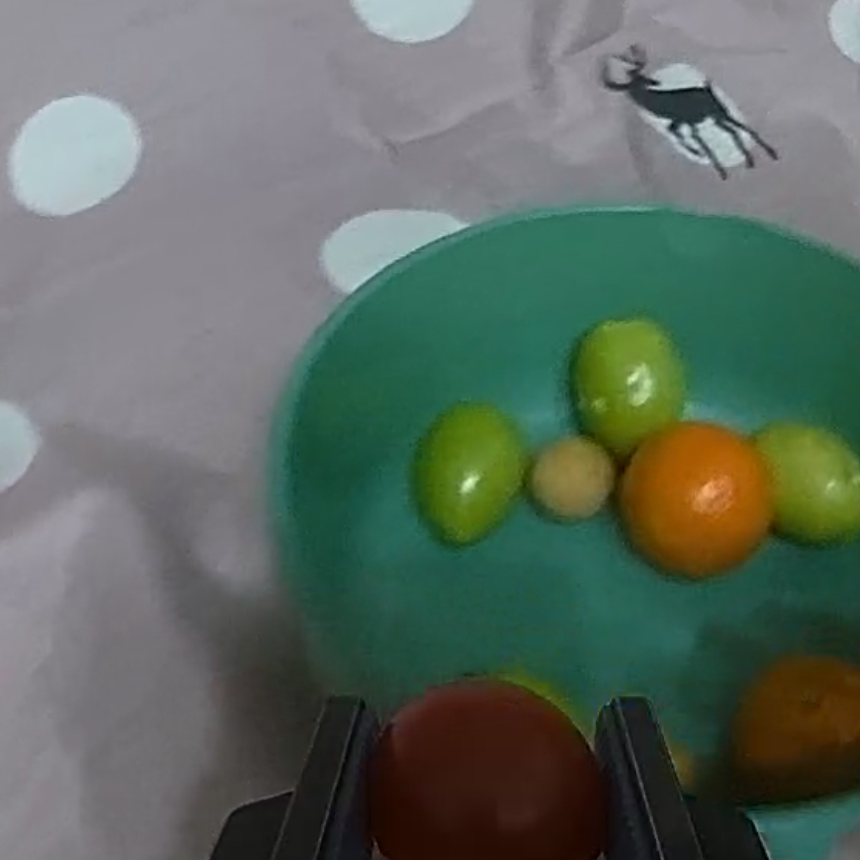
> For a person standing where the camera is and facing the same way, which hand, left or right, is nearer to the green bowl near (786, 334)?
Right
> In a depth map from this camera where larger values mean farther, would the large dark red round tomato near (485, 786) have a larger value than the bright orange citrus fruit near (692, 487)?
No
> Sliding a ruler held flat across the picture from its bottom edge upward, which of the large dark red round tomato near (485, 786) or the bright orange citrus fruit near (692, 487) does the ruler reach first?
The large dark red round tomato
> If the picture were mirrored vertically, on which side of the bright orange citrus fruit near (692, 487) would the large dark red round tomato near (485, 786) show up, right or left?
Left
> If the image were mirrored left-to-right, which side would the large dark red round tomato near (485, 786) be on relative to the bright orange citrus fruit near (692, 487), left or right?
Right
